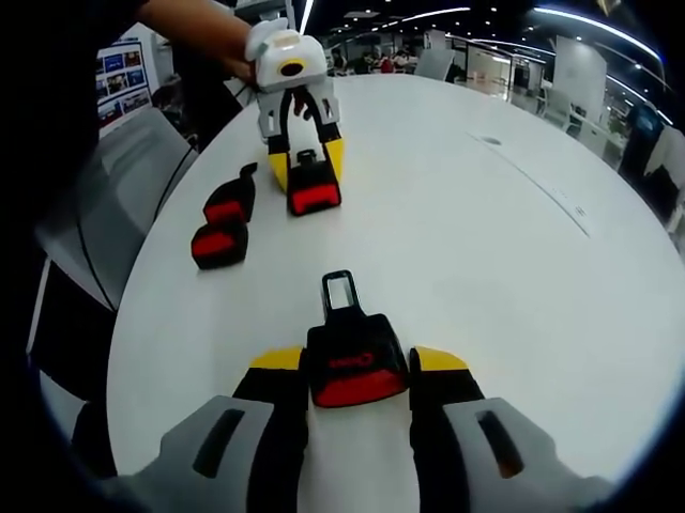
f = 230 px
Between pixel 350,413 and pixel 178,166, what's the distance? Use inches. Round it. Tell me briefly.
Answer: The real-world distance between pixel 350,413 and pixel 178,166 is approximately 23 in.
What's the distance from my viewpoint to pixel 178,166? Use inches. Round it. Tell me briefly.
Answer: From where the picture was taken, pixel 178,166 is about 16 in away.
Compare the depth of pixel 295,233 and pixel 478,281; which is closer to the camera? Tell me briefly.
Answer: Between pixel 295,233 and pixel 478,281, the lens is nearest to pixel 478,281.
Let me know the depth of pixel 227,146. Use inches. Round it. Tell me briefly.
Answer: The depth of pixel 227,146 is 18 in.
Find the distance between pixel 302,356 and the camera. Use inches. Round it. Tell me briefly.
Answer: Looking through the camera, pixel 302,356 is about 4 in away.
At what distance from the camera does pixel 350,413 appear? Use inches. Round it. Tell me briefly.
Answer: The camera sees pixel 350,413 at a depth of 4 in.
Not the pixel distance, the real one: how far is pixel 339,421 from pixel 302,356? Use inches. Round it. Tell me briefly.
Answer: Pixel 339,421 and pixel 302,356 are 2 in apart.
